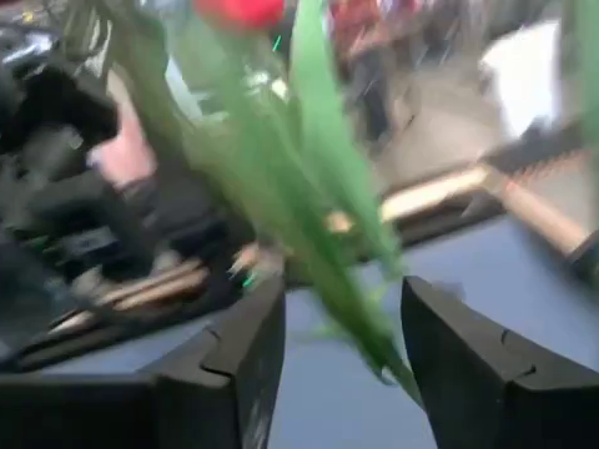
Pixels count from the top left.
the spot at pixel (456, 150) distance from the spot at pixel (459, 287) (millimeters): 2764
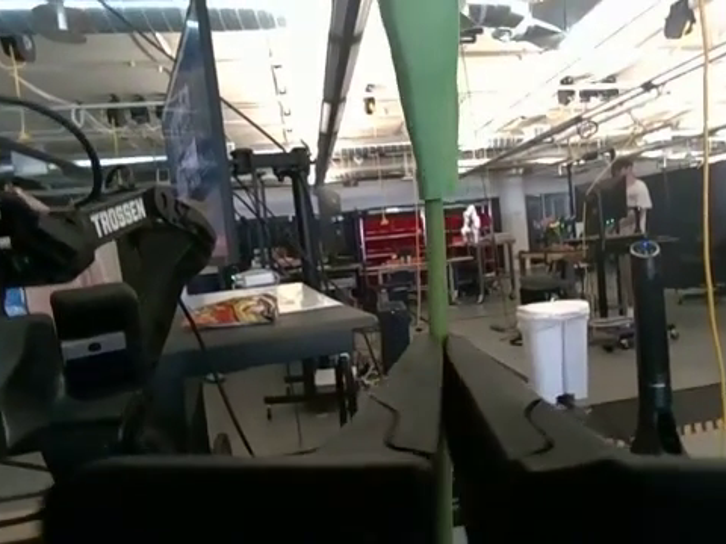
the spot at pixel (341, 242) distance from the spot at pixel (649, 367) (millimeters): 3124
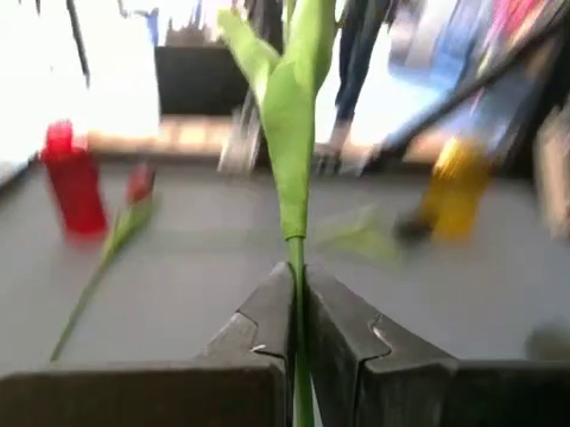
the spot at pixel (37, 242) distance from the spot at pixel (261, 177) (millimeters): 307
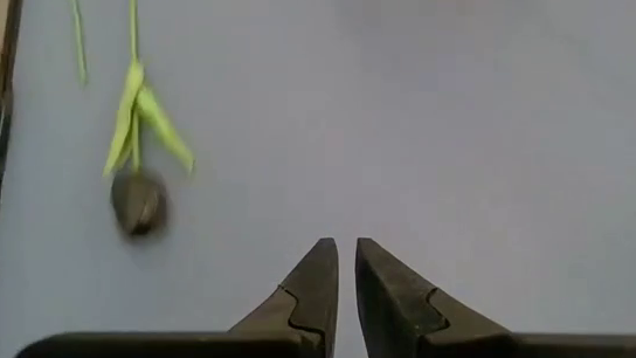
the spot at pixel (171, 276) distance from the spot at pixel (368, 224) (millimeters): 132
